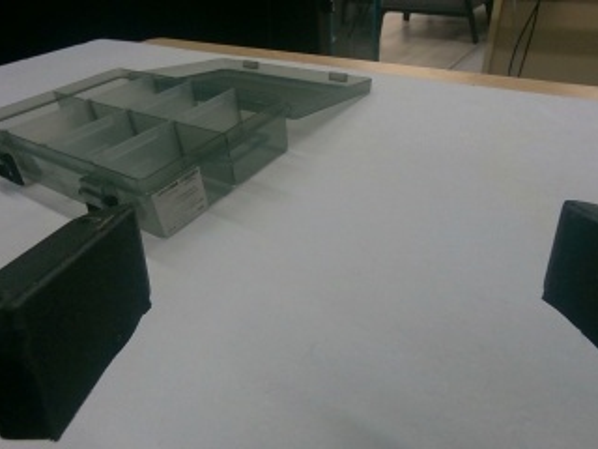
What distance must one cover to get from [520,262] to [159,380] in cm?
17.6

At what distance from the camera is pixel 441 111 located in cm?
34.9

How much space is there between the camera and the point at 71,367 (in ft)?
0.22

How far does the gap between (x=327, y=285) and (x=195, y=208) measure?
10.0 centimetres

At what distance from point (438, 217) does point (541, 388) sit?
0.11m

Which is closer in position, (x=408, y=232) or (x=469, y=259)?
(x=469, y=259)

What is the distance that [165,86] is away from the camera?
0.36m

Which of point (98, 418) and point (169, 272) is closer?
point (98, 418)

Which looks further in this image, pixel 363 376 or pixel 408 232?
pixel 408 232

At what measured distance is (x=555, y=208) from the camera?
0.23 m

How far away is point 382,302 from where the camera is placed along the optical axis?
0.19 m

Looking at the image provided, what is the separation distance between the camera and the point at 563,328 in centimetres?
16.6

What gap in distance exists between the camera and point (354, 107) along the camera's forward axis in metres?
0.37

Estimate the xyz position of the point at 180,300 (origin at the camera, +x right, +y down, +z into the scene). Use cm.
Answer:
(-5.7, 3.7, 19.9)

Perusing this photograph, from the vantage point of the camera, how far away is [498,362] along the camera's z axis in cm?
15.6

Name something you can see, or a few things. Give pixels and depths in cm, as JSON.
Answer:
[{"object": "box", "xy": [141, 141], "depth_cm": 26.0}]

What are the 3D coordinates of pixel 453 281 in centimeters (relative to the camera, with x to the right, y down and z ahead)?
(7.4, 2.7, 19.2)

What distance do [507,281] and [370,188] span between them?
0.342 feet
